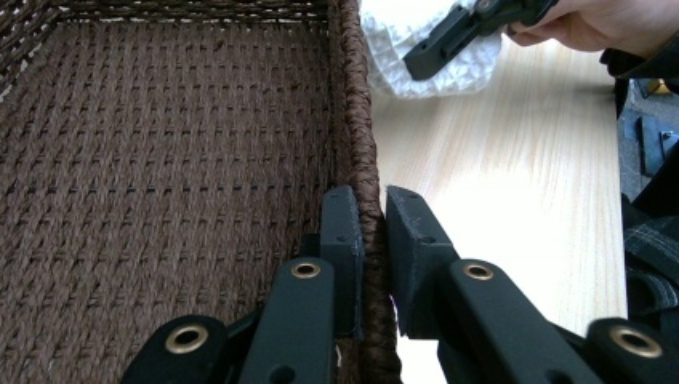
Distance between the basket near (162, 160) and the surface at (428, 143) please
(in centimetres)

~20.0 cm

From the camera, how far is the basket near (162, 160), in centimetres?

~24.2 cm

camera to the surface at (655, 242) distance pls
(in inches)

~11.2 in

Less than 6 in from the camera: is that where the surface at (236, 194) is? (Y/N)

N

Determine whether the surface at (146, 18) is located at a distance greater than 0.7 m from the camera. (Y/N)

N

